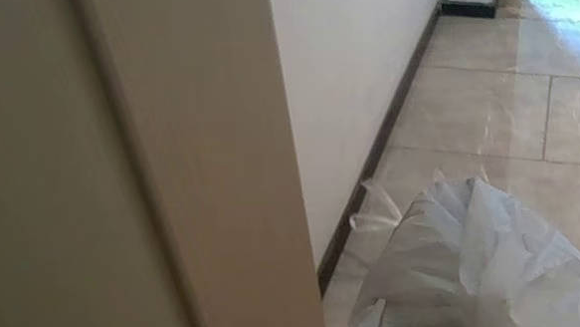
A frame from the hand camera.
Does the camera see the surface at column 322, row 32 at a greater distance than the surface at column 526, row 152? True or false?
Answer:
False.
The surface at column 526, row 152 to the surface at column 259, row 22, how far in centimetres? Use a full sentence.
Answer:
The distance from the surface at column 526, row 152 to the surface at column 259, row 22 is 110 cm.
How far from the camera would you say the surface at column 458, row 5 is in centimetres? Use a full sentence.
Answer:
Relative to the camera, the surface at column 458, row 5 sits at a depth of 204 cm.
